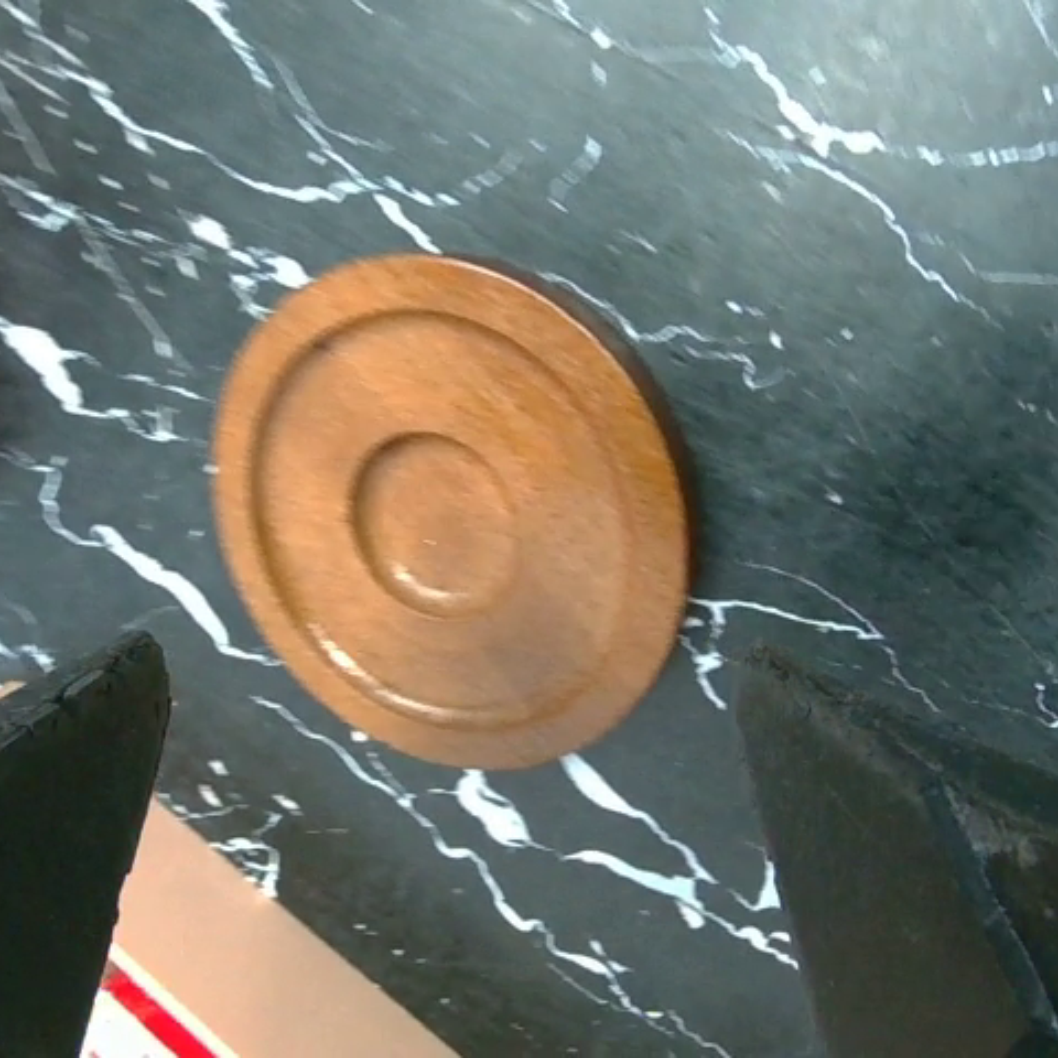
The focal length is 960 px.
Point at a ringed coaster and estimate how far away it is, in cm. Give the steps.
Position in the image: (450, 505)
Opposite edges: (451, 258), (451, 763)
Span in pixels = 763 - 258 = 505 px
Real span ≈ 10.7 cm
Depth = focal length × real span / span in pixels = 960 × 10.7 / 505 = 20.3 cm
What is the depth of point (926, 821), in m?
0.09
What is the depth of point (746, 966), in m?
0.21
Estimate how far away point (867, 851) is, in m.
0.10
